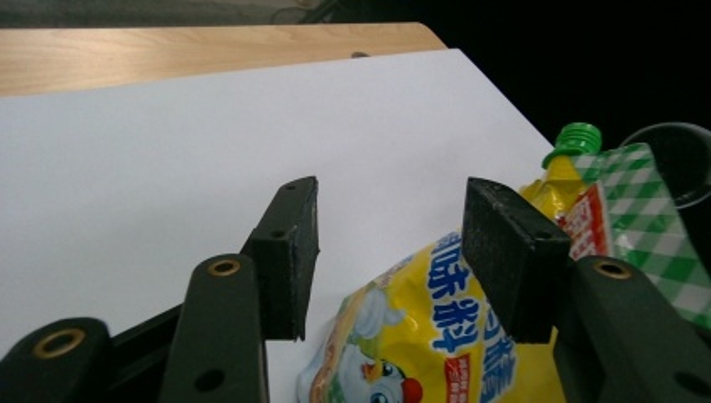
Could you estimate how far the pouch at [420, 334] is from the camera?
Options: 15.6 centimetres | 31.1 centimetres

15.6 centimetres

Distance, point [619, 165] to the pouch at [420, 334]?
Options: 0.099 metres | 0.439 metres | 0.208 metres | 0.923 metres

0.099 metres

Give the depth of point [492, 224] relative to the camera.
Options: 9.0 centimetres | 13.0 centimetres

9.0 centimetres

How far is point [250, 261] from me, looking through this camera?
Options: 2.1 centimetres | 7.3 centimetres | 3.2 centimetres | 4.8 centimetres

7.3 centimetres

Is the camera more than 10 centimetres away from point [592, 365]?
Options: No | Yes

No

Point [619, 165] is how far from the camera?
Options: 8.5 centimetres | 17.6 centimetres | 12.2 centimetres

12.2 centimetres

